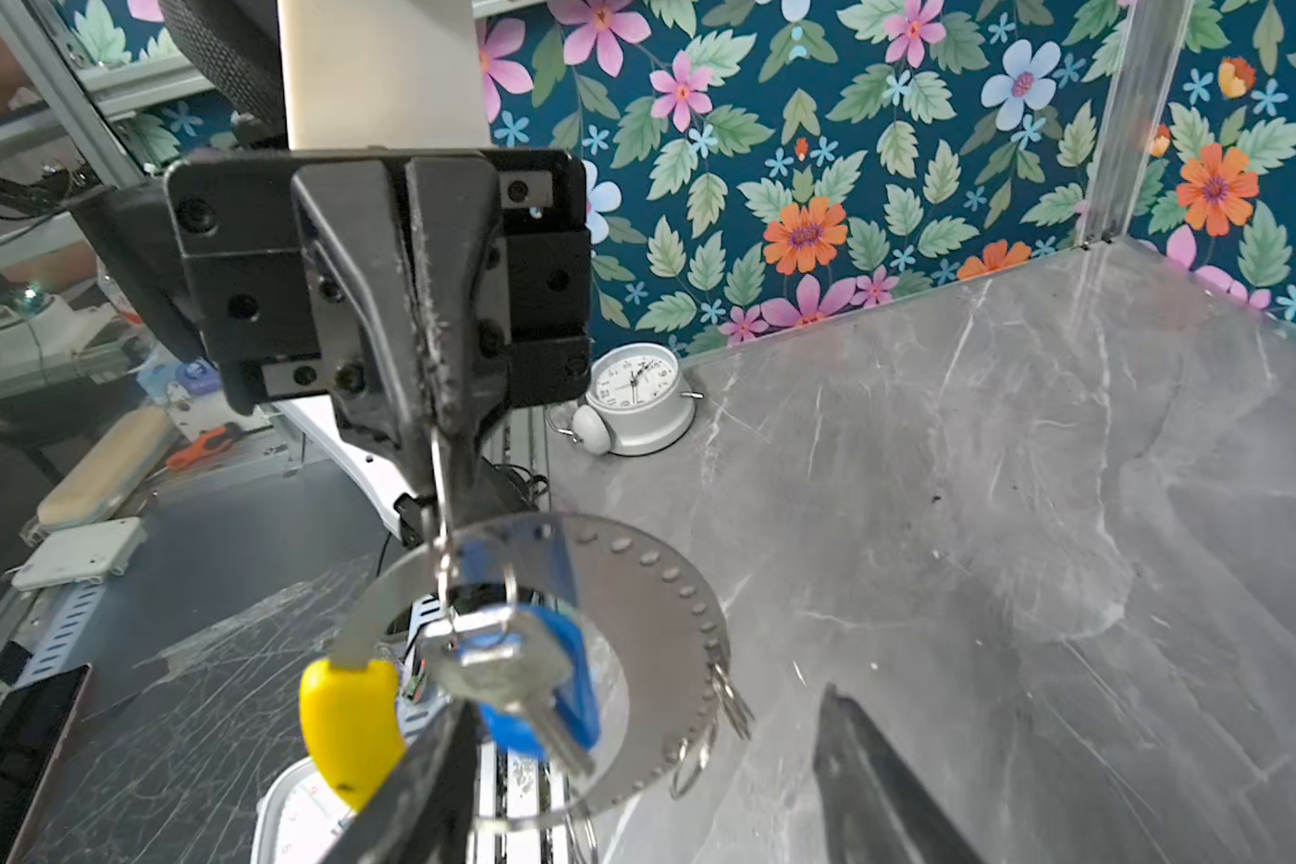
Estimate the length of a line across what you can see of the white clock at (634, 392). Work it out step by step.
Actual size ≈ 11.6 cm
Edge pixels: (633, 455), (636, 344)
Apparent size = sqrt((636 - 633)^2 + (455 - 344)^2) = 111 px
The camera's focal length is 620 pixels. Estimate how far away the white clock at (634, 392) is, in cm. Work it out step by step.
Distance from the camera = focal length * actual size / apparent size = 620 * 11.6 / 111 = 64.8 cm
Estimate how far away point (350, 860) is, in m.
0.063
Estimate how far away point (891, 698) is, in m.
0.417
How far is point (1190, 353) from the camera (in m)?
0.590
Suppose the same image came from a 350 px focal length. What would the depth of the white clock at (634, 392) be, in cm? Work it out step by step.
Distance from the camera = focal length * actual size / apparent size = 350 * 11.6 / 111 = 36.6 cm
